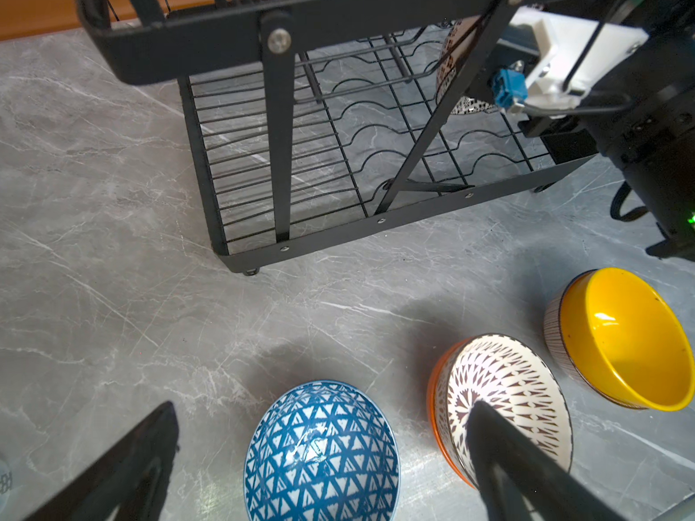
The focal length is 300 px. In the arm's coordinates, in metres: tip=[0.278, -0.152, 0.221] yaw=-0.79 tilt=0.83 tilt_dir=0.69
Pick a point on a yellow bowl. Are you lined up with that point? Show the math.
Yellow bowl: at (629, 338)
Spot straight below the gripper: (308, 387)
Offset right in the image ≈ 0.310 m
Offset up in the image ≈ 0.037 m
Image right, in the arm's axes = (cos(yaw), sin(yaw)) = (cos(-0.79), sin(-0.79)) = (0.704, -0.710)
Image up, in the arm's axes = (-sin(yaw), cos(yaw)) = (0.710, 0.704)
Move = offset right × image right + offset up × image up = 0.310 × (0.704, -0.710) + 0.037 × (0.710, 0.704) = (0.245, -0.194) m
Goal = tip + move = (0.278, -0.152) + (0.245, -0.194) = (0.523, -0.346) m
Length of the move = √(0.245² + (-0.194)²) = 0.313 m
Lined up (within 0.02 m)? 0.313 ≥ 0.02, so no
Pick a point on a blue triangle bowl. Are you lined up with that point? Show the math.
Blue triangle bowl: at (322, 453)
Spot straight below the gripper: (308, 387)
Offset right in the image ≈ 0.016 m
Offset up in the image ≈ -0.054 m
Image right, in the arm's axes = (cos(yaw), sin(yaw)) = (cos(-0.79), sin(-0.79)) = (0.704, -0.710)
Image up, in the arm's axes = (-sin(yaw), cos(yaw)) = (0.710, 0.704)
Move = offset right × image right + offset up × image up = 0.016 × (0.704, -0.710) + (-0.054) × (0.710, 0.704) = (-0.027, -0.049) m
Goal = tip + move = (0.278, -0.152) + (-0.027, -0.049) = (0.251, -0.201) m
Length of the move = √((-0.027)² + (-0.049)²) = 0.056 m
Lined up (within 0.02 m)? 0.056 ≥ 0.02, so no
